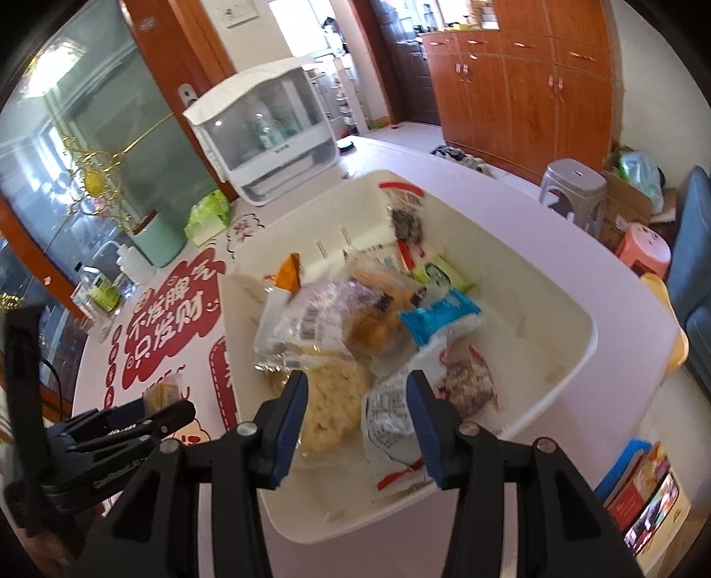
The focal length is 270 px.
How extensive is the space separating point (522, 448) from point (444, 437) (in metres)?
0.03

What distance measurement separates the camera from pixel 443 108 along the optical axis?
1.60 metres

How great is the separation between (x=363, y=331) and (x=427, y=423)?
0.518 feet

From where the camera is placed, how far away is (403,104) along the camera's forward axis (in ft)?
8.31

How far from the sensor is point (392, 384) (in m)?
0.16

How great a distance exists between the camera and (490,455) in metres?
0.06

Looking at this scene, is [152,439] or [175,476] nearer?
[175,476]

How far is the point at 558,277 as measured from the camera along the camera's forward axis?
0.24 m

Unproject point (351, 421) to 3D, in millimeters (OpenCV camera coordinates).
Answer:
(-4, 92, 203)

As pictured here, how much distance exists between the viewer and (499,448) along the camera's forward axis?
0.06 metres

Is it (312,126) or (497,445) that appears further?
(312,126)

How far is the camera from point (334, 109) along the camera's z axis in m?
2.60

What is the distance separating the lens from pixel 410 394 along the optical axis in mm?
108

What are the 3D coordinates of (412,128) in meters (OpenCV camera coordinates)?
(0.614, -1.933, 2.461)

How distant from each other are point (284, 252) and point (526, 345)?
296 mm

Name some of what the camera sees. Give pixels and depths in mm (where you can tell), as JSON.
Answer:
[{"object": "white bin", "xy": [582, 356]}, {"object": "blue packet", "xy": [438, 318], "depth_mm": 210}, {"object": "green tissue pack", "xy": [207, 216], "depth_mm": 521}, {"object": "wooden cupboard", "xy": [533, 89]}, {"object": "white countertop cabinet", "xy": [267, 138], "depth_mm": 466}, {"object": "mint canister", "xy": [158, 240], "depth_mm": 533}]

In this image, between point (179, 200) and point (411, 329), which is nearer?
point (411, 329)

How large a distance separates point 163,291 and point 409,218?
0.54 m
